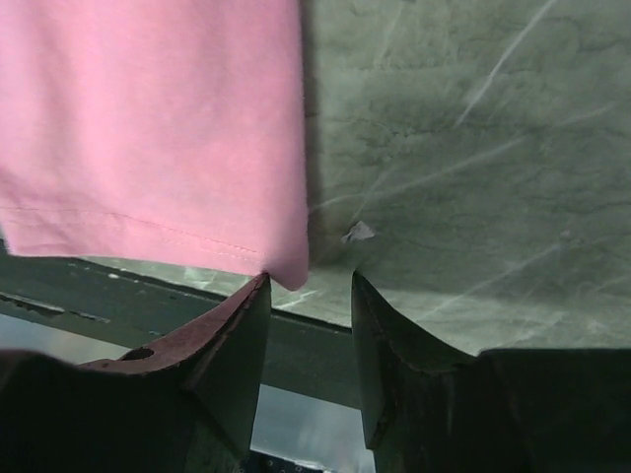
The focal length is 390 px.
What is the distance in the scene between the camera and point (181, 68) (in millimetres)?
88

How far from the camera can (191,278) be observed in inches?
7.32

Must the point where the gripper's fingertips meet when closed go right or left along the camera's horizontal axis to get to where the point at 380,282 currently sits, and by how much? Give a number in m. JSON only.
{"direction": "right", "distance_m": 0.027}

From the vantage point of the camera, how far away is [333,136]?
0.10m

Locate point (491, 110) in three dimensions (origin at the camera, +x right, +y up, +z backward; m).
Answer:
(0.037, 0.027, -0.084)

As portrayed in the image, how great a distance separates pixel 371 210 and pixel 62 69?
9.1 centimetres

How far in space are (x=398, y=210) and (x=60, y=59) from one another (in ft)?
0.32

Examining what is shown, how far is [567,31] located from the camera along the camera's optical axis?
6.9cm

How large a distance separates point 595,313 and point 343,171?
100 millimetres

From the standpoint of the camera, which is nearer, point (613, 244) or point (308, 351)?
point (613, 244)

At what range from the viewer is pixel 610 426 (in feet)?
0.10

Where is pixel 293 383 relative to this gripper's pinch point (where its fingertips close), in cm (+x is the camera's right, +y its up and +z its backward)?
(-1.5, -8.4, -11.7)

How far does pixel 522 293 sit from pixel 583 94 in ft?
0.24

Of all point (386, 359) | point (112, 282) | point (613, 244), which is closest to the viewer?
point (386, 359)

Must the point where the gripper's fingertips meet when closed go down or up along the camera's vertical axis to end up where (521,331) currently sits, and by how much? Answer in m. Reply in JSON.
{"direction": "down", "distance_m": 0.020}

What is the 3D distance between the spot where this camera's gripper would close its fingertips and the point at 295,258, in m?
0.02

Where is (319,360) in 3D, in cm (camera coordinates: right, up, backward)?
(-0.2, -7.2, -22.1)

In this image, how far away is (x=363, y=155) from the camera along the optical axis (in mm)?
102

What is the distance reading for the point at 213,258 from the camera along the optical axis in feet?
0.48

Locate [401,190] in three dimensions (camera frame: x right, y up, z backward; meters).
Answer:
(0.022, 0.012, -0.109)

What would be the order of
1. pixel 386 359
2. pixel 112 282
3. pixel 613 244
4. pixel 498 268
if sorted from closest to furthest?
pixel 386 359, pixel 613 244, pixel 498 268, pixel 112 282

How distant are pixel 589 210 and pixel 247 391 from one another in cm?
10.3

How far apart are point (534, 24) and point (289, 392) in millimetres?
272

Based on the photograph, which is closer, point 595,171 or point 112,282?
point 595,171

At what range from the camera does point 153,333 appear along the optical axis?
0.830 feet

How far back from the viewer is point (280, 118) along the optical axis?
0.308 ft

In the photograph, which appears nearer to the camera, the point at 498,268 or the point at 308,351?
the point at 498,268
